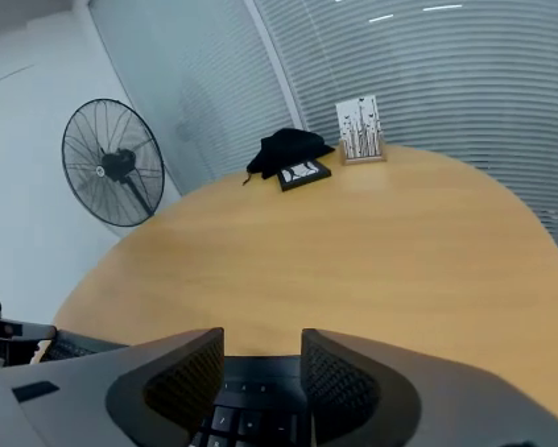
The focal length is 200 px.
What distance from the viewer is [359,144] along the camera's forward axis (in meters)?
0.423

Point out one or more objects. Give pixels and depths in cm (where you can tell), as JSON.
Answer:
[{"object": "small white stand", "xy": [359, 125], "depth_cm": 41.1}, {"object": "keyboard", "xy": [240, 442]}]

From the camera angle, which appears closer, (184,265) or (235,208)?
(184,265)

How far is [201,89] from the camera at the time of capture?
798 millimetres

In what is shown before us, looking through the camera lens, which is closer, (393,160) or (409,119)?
(393,160)

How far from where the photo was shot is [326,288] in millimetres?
189

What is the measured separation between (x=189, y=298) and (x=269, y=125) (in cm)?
75.8

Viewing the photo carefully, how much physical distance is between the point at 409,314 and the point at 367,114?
1.366 feet

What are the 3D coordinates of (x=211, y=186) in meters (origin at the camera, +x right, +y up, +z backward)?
(-0.251, 0.140, -0.716)

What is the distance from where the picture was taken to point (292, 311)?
0.179 meters

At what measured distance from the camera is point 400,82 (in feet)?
1.645

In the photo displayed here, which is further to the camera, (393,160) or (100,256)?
(100,256)

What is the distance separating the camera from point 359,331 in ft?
0.465

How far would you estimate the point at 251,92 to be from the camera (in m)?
0.731

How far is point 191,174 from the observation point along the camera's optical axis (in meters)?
1.196

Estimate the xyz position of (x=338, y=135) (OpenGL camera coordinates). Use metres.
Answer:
(0.221, 0.327, -0.696)

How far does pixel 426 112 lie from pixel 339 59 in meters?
0.325

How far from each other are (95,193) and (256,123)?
1.004 meters
